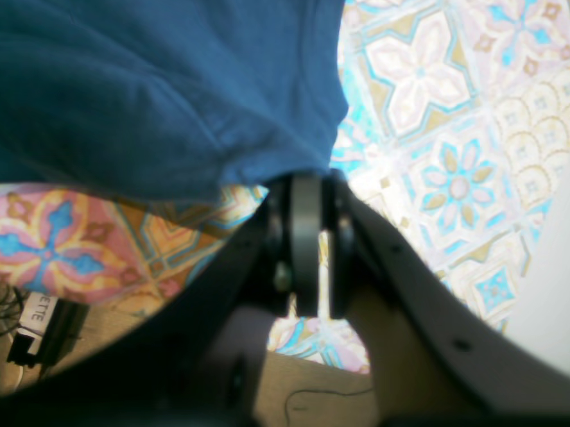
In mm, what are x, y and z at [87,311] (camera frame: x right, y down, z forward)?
(-509, 256, 960)

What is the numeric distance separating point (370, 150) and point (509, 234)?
13.4 centimetres

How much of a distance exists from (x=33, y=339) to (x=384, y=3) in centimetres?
102.5

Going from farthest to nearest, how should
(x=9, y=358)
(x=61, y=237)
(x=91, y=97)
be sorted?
(x=9, y=358), (x=61, y=237), (x=91, y=97)

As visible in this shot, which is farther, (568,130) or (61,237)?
(568,130)

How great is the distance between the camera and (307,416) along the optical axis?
106.3cm

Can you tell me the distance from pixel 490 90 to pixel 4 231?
1.098 feet

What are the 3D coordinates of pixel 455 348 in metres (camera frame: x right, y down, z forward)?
(0.027, 0.021, 0.053)

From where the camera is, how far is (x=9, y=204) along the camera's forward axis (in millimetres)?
218

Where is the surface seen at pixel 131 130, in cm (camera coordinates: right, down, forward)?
(-7.6, -4.2, 18.3)

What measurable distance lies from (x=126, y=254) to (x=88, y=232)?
0.082 ft

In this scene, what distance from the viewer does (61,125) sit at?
18.1 cm

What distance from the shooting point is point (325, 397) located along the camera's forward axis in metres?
1.06

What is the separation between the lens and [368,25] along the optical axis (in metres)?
0.24

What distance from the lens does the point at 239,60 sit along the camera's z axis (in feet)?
0.65

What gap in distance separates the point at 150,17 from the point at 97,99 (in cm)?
5.1

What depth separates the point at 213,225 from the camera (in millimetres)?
234

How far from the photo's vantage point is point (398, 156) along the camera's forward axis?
246 mm

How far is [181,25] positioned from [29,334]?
3.150 feet

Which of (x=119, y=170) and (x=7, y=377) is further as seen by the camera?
(x=7, y=377)

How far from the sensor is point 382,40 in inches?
9.35

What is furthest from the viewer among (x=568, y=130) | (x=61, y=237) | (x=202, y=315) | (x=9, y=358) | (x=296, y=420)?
(x=296, y=420)

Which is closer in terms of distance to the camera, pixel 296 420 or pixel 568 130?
pixel 568 130
